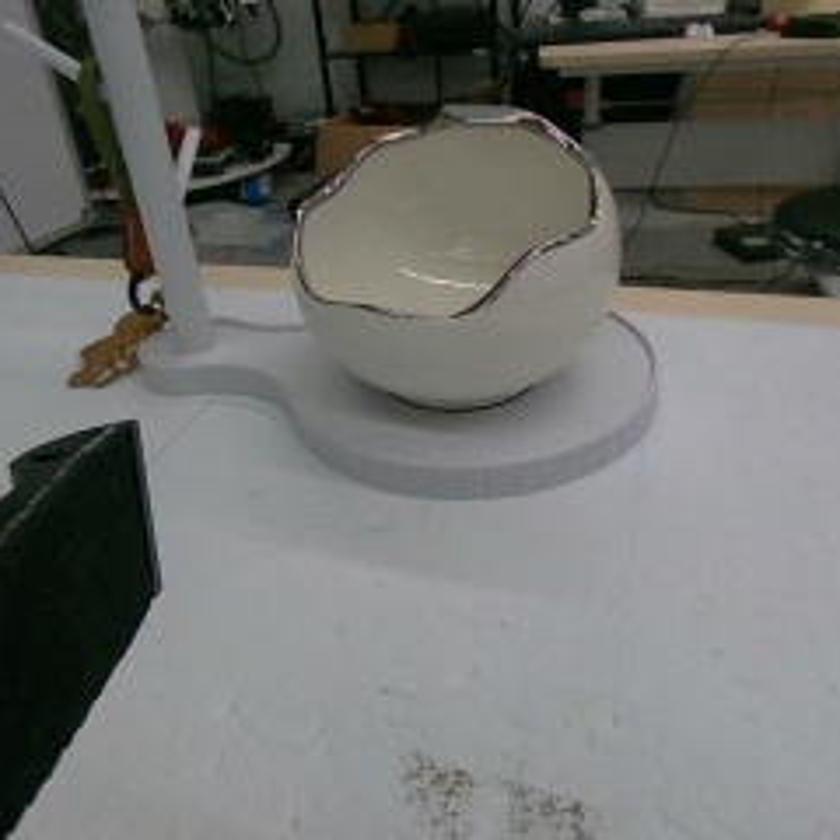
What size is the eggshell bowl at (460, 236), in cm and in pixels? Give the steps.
Physical size ≈ 12.4 cm
Edges: (328, 348), (595, 169)
Apparent size = √((595 − 328)² + (348 − 169)²) = 321 px
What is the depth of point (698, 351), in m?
0.374
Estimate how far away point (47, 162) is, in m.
2.255
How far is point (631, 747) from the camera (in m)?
0.198
